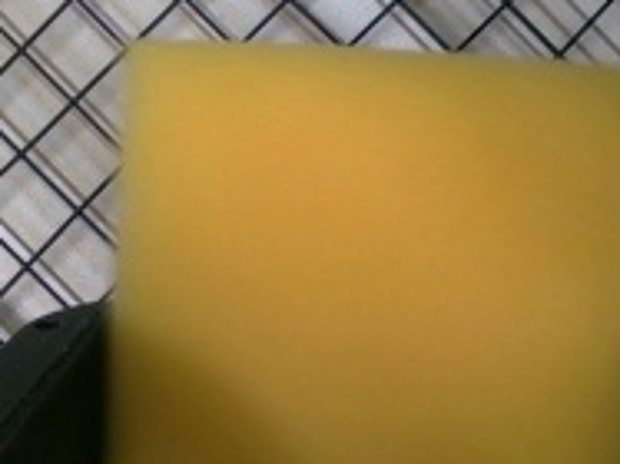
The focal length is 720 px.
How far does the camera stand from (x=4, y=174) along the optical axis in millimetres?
127

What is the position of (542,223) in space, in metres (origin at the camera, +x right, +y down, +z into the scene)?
(0.024, -0.001, 0.074)

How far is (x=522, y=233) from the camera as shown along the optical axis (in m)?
0.074

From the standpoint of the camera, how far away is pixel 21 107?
12.7 cm

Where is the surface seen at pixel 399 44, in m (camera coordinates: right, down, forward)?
(0.016, -0.032, 0.128)

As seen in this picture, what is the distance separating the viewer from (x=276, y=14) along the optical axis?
129 millimetres

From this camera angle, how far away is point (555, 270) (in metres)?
0.074

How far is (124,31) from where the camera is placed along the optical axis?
128 millimetres

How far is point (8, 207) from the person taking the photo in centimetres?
12.6

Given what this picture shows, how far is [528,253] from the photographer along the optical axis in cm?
7.4

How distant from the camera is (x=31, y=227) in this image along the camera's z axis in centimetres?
12.6

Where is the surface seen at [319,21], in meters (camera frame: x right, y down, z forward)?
(0.002, -0.036, 0.129)
